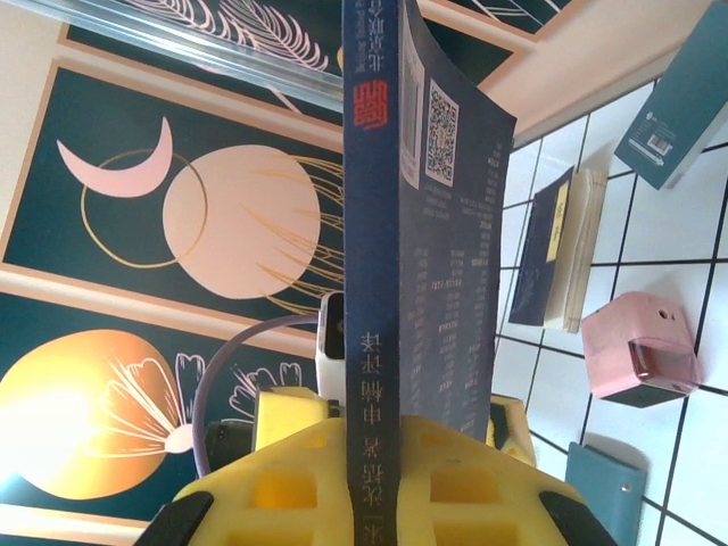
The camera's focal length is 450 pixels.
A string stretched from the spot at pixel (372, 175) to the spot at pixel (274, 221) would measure 0.700m.
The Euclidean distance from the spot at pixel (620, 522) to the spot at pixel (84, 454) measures 0.722m.
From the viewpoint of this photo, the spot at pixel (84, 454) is 0.687m away.
